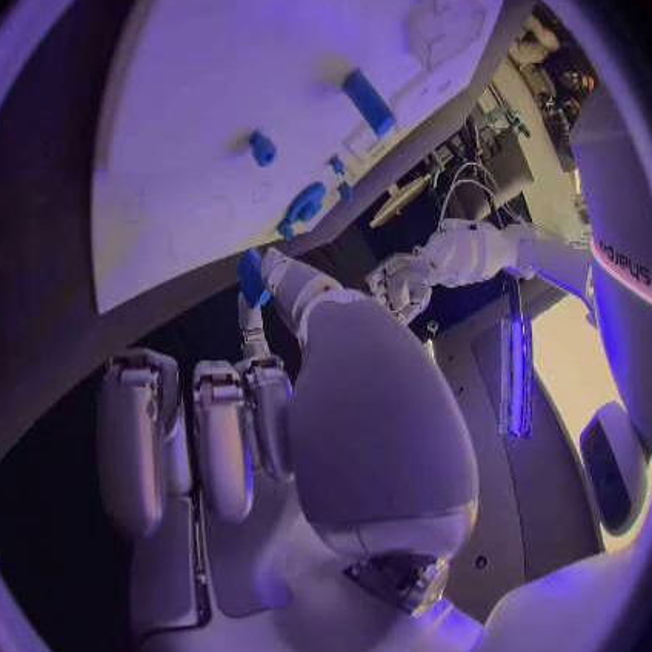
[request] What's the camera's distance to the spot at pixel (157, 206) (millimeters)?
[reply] 90 millimeters
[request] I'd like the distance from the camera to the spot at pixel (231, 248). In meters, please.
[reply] 0.221 meters
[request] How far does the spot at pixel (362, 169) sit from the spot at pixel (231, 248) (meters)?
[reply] 0.236 meters
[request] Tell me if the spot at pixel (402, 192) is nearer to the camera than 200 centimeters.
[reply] yes
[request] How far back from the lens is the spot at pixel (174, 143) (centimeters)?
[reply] 6.8 centimeters
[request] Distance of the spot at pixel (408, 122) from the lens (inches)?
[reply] 9.1 inches
